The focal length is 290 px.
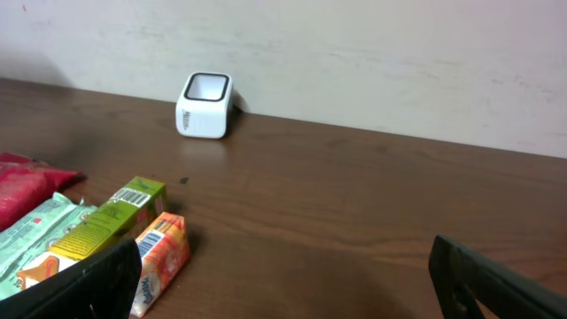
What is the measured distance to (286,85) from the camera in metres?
0.583

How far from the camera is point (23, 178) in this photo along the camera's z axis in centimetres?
32.6

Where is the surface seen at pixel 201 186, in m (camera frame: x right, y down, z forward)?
(-0.108, 0.038, 0.391)

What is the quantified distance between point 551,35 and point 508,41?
0.198 ft

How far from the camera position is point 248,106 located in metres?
0.621

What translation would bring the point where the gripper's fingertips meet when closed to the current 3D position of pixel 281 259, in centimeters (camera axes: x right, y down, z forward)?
(0.1, 6.9, 20.2)

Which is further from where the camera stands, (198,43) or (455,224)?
(198,43)

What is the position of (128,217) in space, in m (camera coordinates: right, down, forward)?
(-0.136, 0.053, 0.254)

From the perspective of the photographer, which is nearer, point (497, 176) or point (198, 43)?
point (497, 176)

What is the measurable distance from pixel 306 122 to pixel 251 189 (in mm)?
255

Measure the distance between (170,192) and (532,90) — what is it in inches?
24.73

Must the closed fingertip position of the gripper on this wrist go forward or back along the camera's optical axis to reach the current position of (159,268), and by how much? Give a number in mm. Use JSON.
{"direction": "forward", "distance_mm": 140}

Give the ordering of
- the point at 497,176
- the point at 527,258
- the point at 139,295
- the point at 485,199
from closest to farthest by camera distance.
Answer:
the point at 139,295 → the point at 527,258 → the point at 485,199 → the point at 497,176

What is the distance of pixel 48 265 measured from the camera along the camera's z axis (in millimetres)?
208

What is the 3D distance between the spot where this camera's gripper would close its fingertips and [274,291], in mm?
192

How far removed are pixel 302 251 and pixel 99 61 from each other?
24.47 inches

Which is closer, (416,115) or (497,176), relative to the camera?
(497,176)

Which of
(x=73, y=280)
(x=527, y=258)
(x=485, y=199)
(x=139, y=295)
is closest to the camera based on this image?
(x=73, y=280)

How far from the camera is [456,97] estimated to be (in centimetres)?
53.4

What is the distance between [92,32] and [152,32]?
142 millimetres

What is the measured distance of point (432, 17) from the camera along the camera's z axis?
1.575 feet

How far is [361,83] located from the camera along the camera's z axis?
1.819 feet

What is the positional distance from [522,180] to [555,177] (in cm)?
6.8

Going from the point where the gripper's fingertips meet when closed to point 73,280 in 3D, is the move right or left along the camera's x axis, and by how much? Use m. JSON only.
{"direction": "left", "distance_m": 0.047}

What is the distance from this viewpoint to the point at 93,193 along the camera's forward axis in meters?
0.362

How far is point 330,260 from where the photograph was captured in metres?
0.300

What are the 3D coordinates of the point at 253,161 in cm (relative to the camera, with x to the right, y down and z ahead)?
(-4.3, 0.5, 45.6)
